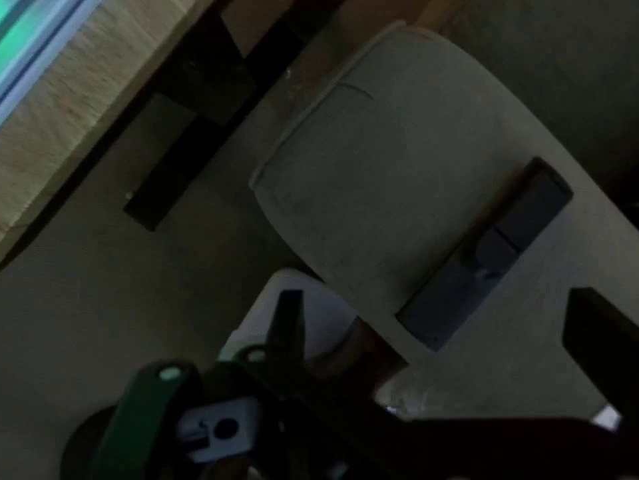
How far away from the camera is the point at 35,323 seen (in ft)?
3.780

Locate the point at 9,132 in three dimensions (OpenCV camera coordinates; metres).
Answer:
(-0.240, -0.084, 0.394)

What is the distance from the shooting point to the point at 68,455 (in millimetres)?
1201

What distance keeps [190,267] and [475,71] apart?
0.820 m

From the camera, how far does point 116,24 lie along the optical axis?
15.13 inches

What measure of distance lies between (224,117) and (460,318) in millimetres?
623

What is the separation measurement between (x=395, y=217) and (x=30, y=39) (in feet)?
0.998

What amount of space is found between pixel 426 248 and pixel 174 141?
0.783 meters

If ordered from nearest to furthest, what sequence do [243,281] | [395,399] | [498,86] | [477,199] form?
[477,199] → [498,86] → [395,399] → [243,281]

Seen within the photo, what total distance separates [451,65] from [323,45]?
2.043 ft

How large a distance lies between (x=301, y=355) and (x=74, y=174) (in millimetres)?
379

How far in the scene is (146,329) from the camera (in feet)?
3.787

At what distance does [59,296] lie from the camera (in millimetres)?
1141

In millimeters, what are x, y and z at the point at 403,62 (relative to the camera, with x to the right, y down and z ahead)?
(77, -163, 446)

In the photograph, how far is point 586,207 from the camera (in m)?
0.458

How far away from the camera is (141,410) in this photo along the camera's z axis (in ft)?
0.318

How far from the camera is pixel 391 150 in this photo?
427 millimetres

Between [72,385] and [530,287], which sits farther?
[72,385]

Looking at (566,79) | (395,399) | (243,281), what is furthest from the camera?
(243,281)

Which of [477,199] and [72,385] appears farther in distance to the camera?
[72,385]

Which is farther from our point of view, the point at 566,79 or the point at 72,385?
the point at 72,385

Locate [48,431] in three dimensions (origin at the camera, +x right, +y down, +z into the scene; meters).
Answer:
(-0.644, 0.457, 1.200)

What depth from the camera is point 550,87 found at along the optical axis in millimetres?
682
